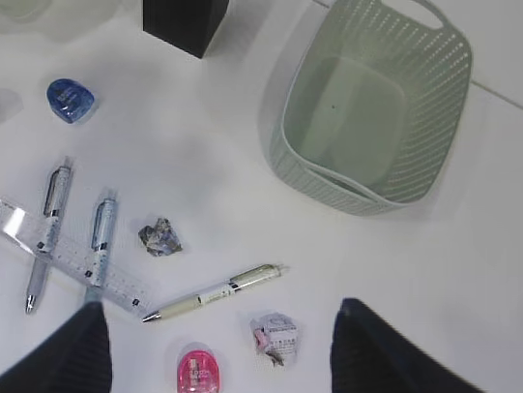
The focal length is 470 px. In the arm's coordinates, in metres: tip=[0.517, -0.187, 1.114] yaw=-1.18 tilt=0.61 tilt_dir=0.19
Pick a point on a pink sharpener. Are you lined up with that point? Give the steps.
Pink sharpener: at (197, 370)
Where the gripper would land if lowered vertically: (165, 299)
Offset right in the image ≈ 0.028 m
Offset up in the image ≈ -0.060 m
Image right, in the arm's axes = (cos(yaw), sin(yaw)) = (cos(-1.18), sin(-1.18)) = (0.381, -0.925)
Image up, in the arm's axes = (-sin(yaw), cos(yaw)) = (0.925, 0.381)
Move = offset right × image right + offset up × image up = 0.028 × (0.381, -0.925) + (-0.060) × (0.925, 0.381) = (-0.045, -0.049) m
Goal = tip + move = (0.517, -0.187) + (-0.045, -0.049) = (0.472, -0.236) m
Distance to move = √((-0.045)² + (-0.049)²) = 0.067 m
Lined up (within 0.02 m)? 0.067 ≥ 0.02, so no
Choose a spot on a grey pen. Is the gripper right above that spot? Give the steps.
Grey pen: at (62, 174)
Where the gripper would land if lowered vertically: (165, 299)
Offset right in the image ≈ -0.098 m
Offset up in the image ≈ 0.119 m
Image right, in the arm's axes = (cos(yaw), sin(yaw)) = (cos(-1.18), sin(-1.18)) = (0.381, -0.925)
Image up, in the arm's axes = (-sin(yaw), cos(yaw)) = (0.925, 0.381)
Move = offset right × image right + offset up × image up = -0.098 × (0.381, -0.925) + 0.119 × (0.925, 0.381) = (0.073, 0.136) m
Goal = tip + move = (0.517, -0.187) + (0.073, 0.136) = (0.590, -0.051) m
Distance to move = √(0.073² + 0.136²) = 0.154 m
Lined up (within 0.02 m)? 0.154 ≥ 0.02, so no
